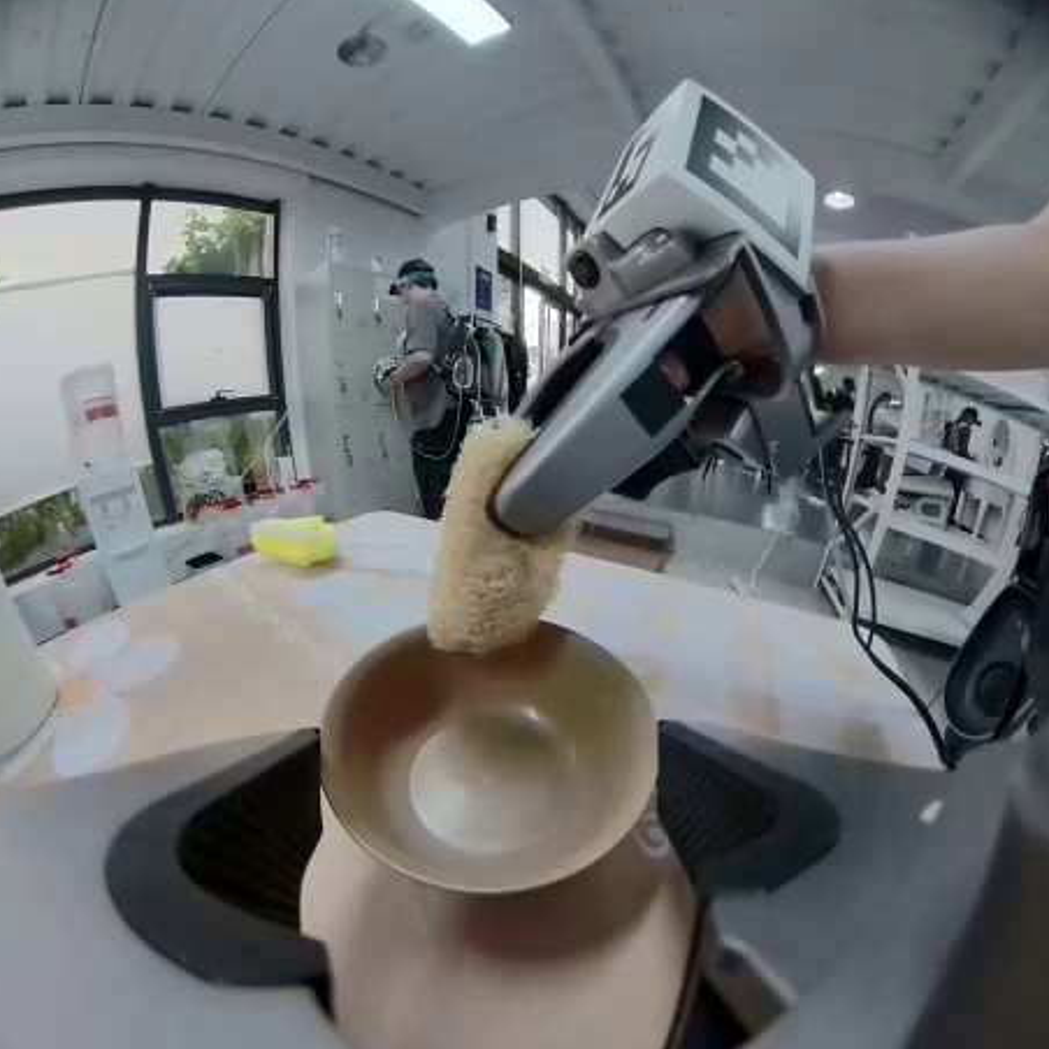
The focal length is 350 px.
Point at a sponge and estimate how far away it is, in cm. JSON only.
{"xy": [495, 544], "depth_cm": 13.2}
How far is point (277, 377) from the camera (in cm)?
214.0
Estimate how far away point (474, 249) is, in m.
2.979
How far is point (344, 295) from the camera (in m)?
1.718
